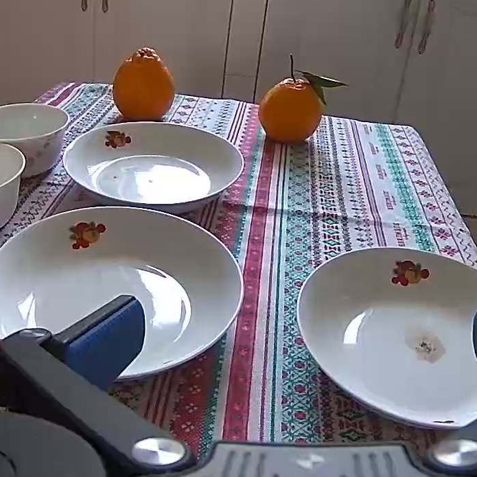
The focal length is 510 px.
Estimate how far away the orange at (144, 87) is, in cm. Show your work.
Physical size ≈ 8.2 cm
Endpoints: (116, 106), (169, 71)
Apparent size = sqrt((169 - 116)^2 + (106 - 71)^2) = 64 px
Depth = focal length * physical size / apparent size = 510 * 8.2 / 64 = 65.3 cm
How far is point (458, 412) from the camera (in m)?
0.301
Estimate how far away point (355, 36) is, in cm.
127.3
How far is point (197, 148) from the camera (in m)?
0.558
